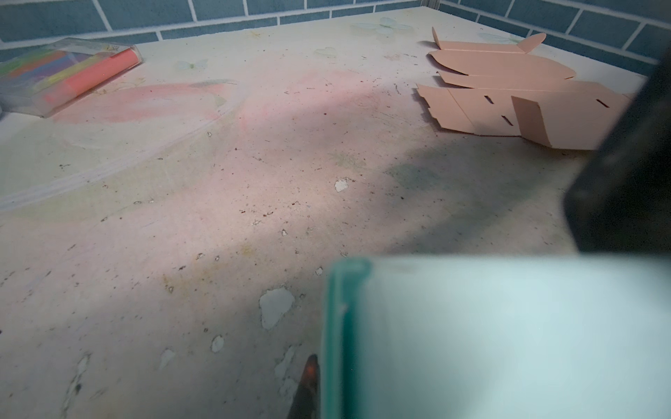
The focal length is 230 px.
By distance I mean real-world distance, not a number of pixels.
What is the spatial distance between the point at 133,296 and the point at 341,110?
23.9cm

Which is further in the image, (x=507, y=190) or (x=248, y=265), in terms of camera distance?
(x=507, y=190)

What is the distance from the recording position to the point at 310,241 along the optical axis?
0.512 feet

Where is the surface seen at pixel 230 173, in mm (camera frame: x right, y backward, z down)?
(-79, -193, -43)

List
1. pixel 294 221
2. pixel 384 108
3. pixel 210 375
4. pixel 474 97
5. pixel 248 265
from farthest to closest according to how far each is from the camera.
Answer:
pixel 474 97 > pixel 384 108 > pixel 294 221 > pixel 248 265 > pixel 210 375

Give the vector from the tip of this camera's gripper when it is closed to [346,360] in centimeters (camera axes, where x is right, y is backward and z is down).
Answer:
(1.0, -1.6, 0.7)

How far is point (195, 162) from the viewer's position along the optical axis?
19.9 centimetres

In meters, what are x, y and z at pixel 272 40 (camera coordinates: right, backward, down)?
(-0.090, -0.390, -0.292)

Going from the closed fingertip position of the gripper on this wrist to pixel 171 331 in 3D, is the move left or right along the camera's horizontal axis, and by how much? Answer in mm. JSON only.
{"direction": "left", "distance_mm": 79}

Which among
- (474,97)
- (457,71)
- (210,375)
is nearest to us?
(210,375)

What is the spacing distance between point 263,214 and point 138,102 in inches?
8.57

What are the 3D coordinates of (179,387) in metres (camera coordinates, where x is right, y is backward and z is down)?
(-0.067, -0.107, 0.067)

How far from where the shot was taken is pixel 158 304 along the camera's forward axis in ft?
0.421

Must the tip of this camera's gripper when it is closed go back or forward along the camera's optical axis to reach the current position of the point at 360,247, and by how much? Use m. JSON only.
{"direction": "forward", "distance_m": 0.060}

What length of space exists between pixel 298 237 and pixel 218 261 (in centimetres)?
5.1

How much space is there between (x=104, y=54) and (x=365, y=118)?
0.318 meters

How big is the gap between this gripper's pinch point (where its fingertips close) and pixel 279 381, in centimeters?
3.0

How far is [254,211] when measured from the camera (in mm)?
169

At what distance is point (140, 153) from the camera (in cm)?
20.4

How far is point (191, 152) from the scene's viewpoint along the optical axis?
0.208 meters

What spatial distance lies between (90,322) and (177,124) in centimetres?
18.2

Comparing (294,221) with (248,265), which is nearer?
(248,265)

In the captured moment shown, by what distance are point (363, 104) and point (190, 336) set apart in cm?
26.2

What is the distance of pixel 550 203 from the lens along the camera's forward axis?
0.610ft

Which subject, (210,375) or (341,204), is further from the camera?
(341,204)

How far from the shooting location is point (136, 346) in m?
0.116

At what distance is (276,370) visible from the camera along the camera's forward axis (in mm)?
112
